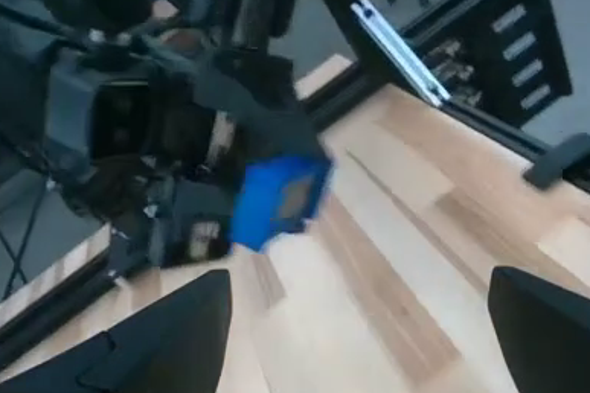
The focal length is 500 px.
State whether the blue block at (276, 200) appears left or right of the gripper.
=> left
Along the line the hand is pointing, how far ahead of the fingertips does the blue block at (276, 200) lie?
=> ~9.5 cm
